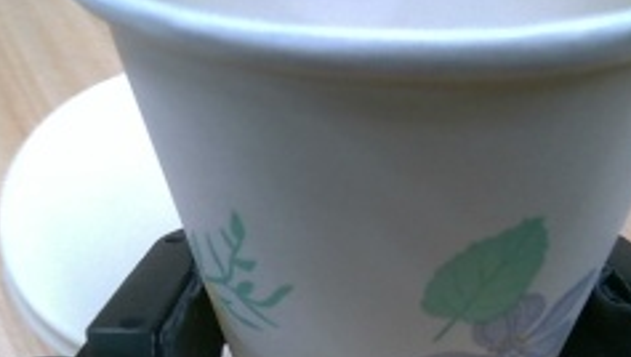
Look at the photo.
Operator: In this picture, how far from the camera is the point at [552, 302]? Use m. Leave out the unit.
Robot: 0.059
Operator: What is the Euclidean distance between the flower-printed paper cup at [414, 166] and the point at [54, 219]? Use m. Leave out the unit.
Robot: 0.128
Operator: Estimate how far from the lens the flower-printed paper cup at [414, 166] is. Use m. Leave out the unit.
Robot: 0.043
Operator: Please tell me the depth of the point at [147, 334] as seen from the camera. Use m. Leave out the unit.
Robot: 0.067
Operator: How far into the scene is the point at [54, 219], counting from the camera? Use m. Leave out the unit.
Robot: 0.148
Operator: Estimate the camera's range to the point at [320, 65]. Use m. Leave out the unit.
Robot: 0.038
